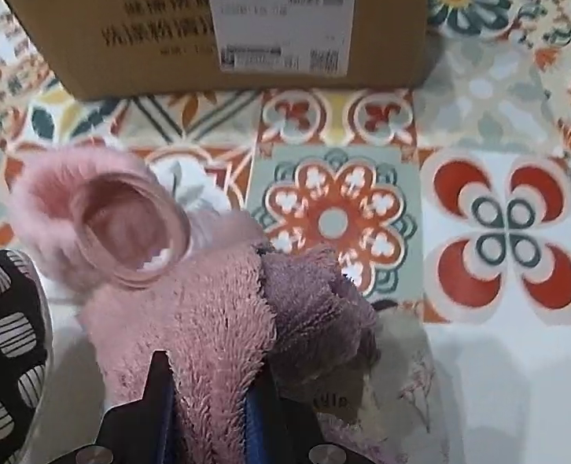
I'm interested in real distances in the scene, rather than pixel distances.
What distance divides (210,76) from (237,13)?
5.4cm

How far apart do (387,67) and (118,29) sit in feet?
0.503

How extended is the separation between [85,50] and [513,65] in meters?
0.272

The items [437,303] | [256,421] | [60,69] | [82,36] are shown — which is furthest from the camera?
[60,69]

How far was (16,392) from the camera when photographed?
0.530 feet

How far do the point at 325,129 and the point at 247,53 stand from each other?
61mm

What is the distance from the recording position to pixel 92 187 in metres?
0.200

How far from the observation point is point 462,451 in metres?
0.185

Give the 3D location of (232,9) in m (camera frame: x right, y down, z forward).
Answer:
(-0.024, -0.115, 0.231)

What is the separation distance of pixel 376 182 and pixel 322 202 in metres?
0.031

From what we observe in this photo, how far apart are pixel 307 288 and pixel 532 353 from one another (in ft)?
0.474

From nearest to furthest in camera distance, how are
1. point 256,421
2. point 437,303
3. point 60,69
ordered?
point 256,421
point 437,303
point 60,69

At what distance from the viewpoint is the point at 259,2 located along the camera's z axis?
0.745 feet

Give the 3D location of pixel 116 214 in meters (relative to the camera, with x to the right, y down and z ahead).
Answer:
(-0.073, -0.008, 0.200)

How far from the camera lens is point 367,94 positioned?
0.281 m

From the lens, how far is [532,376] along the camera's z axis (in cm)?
19.5

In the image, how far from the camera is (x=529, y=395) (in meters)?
0.191

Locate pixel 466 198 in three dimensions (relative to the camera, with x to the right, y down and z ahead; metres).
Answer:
(0.095, -0.017, 0.241)

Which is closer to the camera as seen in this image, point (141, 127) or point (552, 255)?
point (552, 255)

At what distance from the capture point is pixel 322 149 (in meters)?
0.265

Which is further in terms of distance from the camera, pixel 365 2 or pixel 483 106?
pixel 483 106

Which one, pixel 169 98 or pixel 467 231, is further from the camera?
pixel 169 98

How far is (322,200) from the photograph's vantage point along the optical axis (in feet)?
0.818
